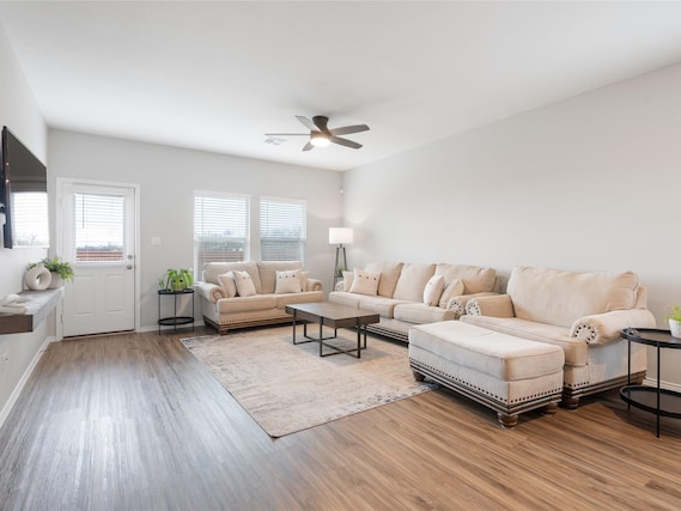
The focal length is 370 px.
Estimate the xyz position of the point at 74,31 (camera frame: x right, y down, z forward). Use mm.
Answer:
(-1927, -1626, 2750)

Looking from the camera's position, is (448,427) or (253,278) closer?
(448,427)

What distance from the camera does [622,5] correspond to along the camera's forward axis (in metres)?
2.38

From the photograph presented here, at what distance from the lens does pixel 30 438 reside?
96.1 inches

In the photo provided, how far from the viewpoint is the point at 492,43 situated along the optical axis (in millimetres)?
2838

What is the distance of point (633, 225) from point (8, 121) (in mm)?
5317

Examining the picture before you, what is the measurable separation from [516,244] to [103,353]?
5.04m

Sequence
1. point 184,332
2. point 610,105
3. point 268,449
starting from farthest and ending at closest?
point 184,332 > point 610,105 > point 268,449

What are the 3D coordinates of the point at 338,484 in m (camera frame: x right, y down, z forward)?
(-0.01, 1.21, 1.98)

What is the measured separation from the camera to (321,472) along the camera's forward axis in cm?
208

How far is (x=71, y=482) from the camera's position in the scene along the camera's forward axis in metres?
1.99

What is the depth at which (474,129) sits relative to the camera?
4954 mm

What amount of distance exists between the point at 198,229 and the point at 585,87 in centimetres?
541

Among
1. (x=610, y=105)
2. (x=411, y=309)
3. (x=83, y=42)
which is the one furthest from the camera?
(x=411, y=309)

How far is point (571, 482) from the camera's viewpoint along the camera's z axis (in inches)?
77.4

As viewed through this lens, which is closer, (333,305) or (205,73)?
(205,73)

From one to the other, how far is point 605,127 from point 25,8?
479 cm

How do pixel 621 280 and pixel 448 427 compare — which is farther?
pixel 621 280

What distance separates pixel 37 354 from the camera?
4.15m

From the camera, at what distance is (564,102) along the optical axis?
3935mm

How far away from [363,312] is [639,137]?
10.3 feet

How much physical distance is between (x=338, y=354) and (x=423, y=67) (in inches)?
120

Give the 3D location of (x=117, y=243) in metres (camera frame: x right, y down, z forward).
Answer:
(-3.18, -0.17, 5.41)
